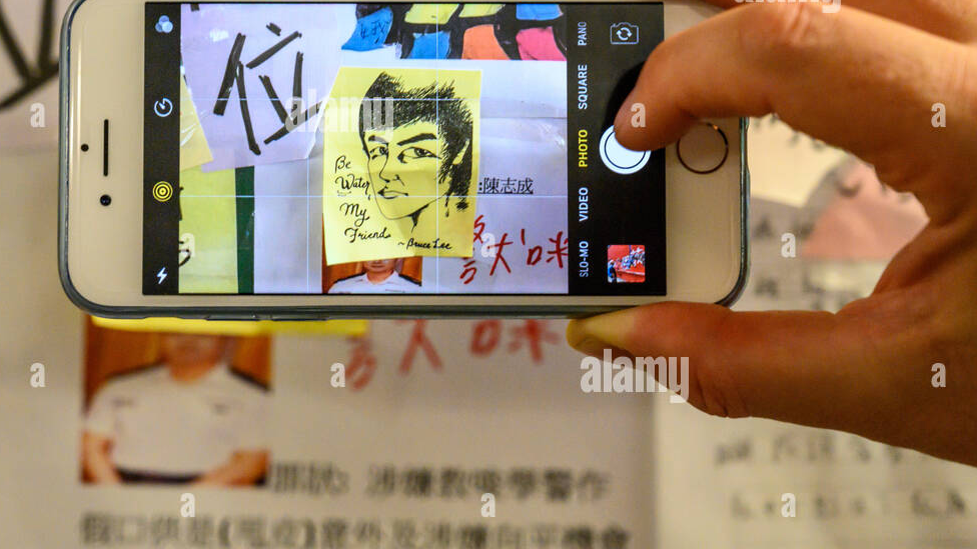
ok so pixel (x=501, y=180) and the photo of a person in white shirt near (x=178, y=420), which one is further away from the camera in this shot The photo of a person in white shirt near (x=178, y=420).
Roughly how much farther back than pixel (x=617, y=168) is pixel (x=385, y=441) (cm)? 5.4 centimeters.
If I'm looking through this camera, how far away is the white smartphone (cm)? 21.9 centimeters.
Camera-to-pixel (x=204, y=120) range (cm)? 22.1 centimeters.
